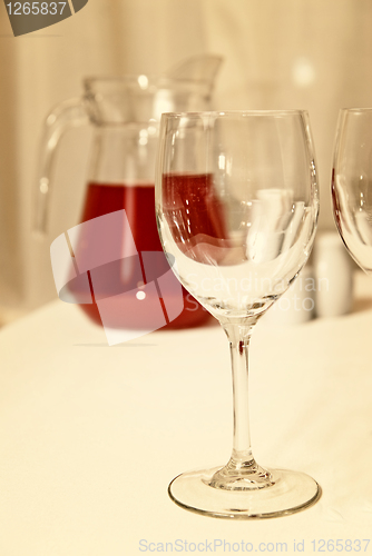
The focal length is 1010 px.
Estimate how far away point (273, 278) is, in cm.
47.3
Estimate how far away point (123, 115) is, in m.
0.820
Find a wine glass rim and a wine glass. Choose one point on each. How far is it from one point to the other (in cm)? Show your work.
Wine glass rim: at (236, 113), depth ≈ 46.1 cm
Wine glass: at (236, 267), depth ≈ 47.1 cm
Gap in the image plane ≈ 7.0 cm
Depth gap = 47.1 - 46.1 = 1.0 cm
Distance = sqrt(gap in the image plane^2 + depth gap^2) = sqrt(7.0^2 + 1.0^2) = 7.1 cm
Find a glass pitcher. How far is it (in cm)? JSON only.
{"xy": [127, 186], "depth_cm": 81.6}
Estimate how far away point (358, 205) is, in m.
0.529
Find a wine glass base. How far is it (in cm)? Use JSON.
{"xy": [245, 498], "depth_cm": 48.1}
